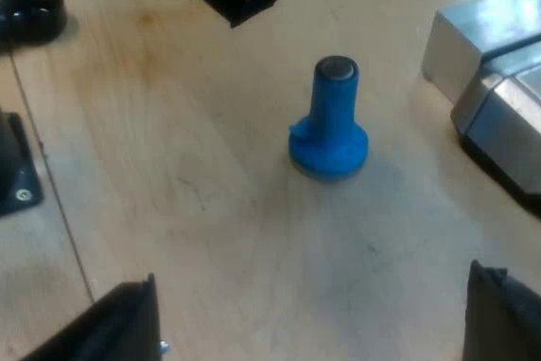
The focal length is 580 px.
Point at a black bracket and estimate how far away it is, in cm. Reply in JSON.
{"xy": [14, 167], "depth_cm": 33.9}
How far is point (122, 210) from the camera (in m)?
0.33
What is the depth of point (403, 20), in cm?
46.4
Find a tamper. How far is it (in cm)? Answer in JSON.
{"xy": [329, 119], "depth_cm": 33.2}
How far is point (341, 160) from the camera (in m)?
0.35
